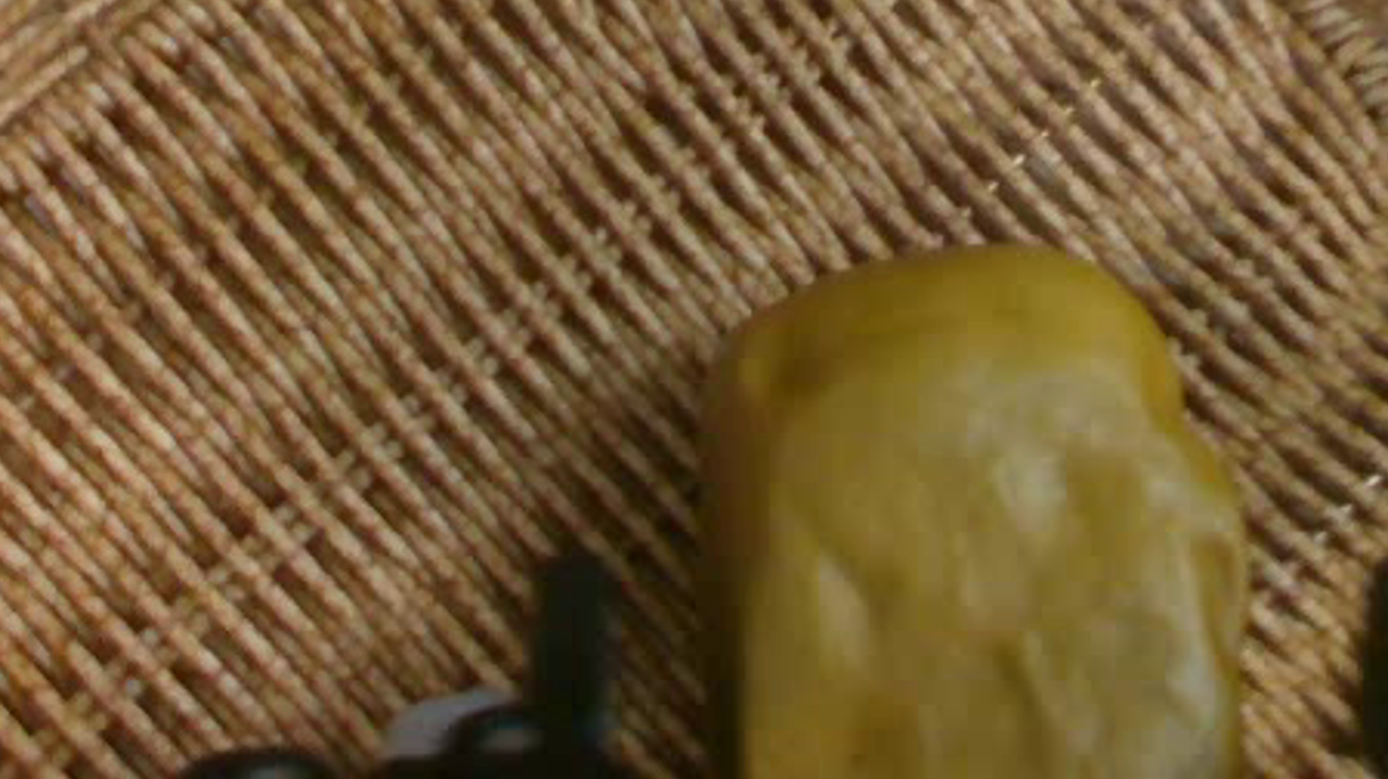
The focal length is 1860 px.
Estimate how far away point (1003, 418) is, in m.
0.177
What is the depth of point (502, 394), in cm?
22.6
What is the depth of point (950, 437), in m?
0.176
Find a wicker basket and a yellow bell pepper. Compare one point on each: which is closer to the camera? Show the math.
Wicker basket: at (295, 4), depth ≈ 23.6 cm
Yellow bell pepper: at (975, 554), depth ≈ 17.4 cm
Depths: 17.4 < 23.6
Answer: yellow bell pepper
